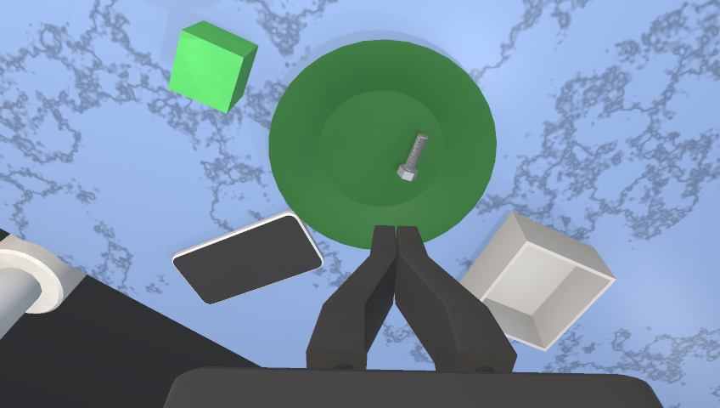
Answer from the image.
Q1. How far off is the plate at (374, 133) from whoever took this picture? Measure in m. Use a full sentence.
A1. The plate at (374, 133) sits 0.39m from the camera.

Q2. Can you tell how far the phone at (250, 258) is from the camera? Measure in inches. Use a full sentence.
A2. From the lens, the phone at (250, 258) is about 18in away.

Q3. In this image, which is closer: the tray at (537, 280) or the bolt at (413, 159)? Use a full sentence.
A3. Between the tray at (537, 280) and the bolt at (413, 159), the one more in the foreground is the bolt.

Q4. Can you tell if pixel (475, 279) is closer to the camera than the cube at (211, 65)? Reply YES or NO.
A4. NO.

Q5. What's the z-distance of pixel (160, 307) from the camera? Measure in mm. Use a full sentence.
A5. From the viewpoint of this photo, pixel (160, 307) is 517mm away.

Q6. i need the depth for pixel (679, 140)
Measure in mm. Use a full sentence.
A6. Looking through the camera, pixel (679, 140) is about 392mm away.

